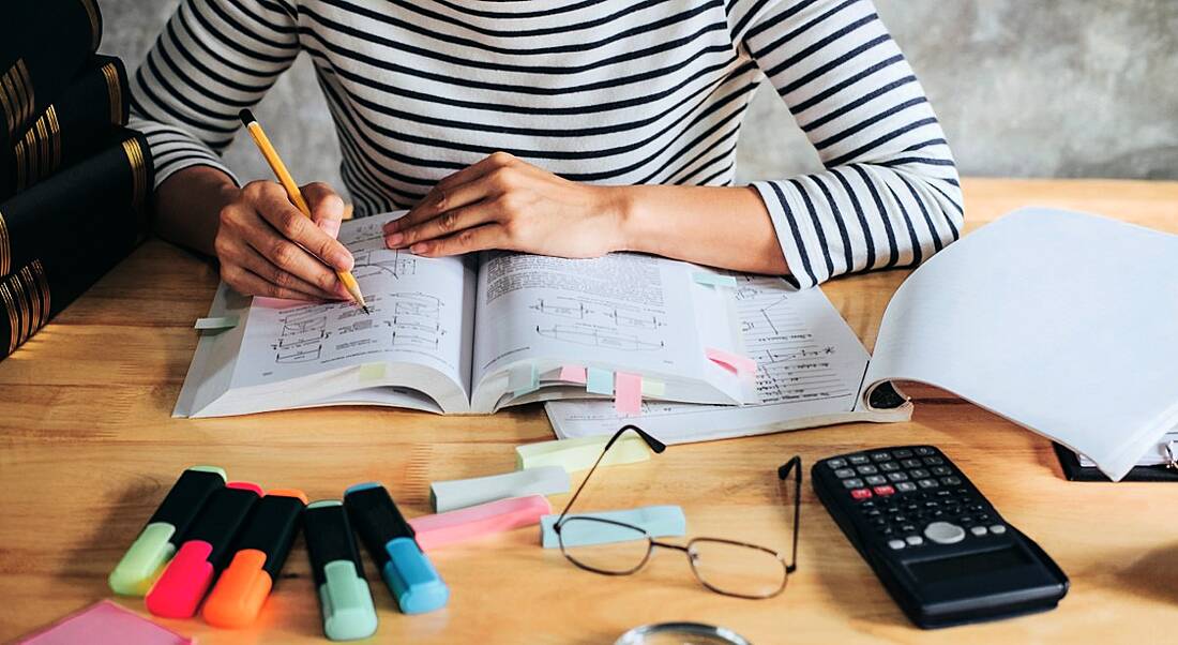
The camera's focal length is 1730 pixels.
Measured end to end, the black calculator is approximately 5.9 in.
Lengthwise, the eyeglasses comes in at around 5.4 in.
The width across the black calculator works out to 3.0 in.
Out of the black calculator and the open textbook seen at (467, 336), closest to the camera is the black calculator.
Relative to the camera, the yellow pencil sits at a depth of 47.9 in.
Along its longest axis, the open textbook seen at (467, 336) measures 13.6 in.
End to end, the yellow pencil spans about 6.3 in.
